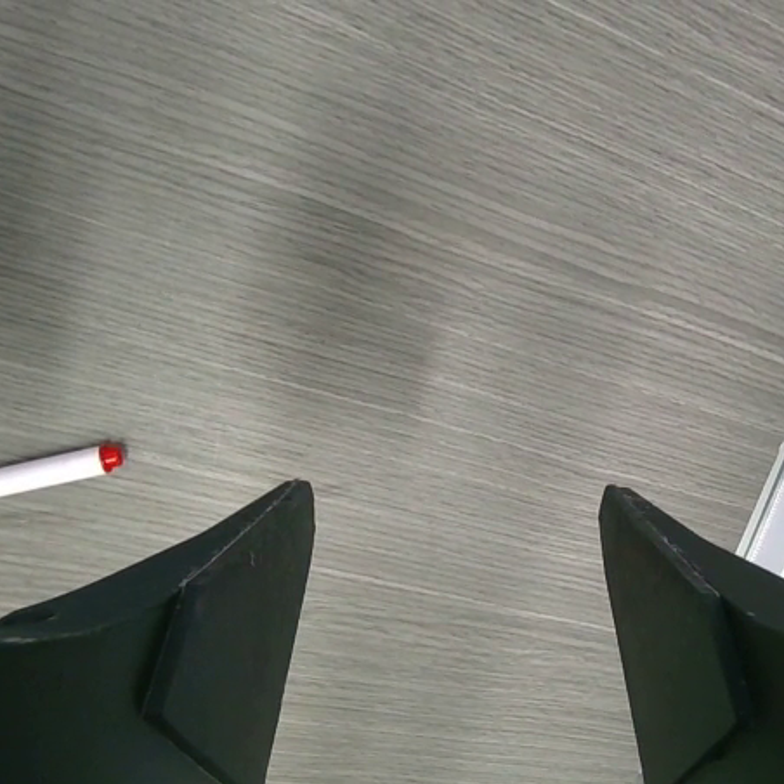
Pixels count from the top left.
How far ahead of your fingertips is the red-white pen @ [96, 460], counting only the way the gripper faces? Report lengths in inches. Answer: 2.0 inches
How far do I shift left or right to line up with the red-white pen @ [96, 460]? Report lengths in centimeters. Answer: 12.2 centimeters to the left
